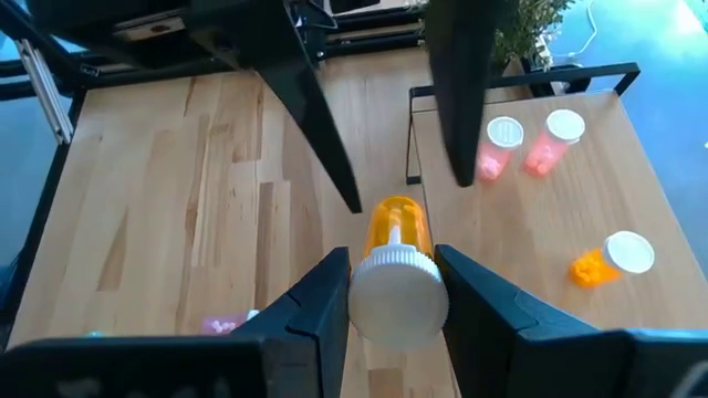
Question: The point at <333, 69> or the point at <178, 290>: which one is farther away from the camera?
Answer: The point at <333, 69>.

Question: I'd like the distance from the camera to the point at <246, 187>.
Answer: ~50.7 cm.

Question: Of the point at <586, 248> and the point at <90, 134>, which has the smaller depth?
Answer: The point at <586, 248>.

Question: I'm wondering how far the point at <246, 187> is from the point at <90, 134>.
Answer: ~29.6 cm.

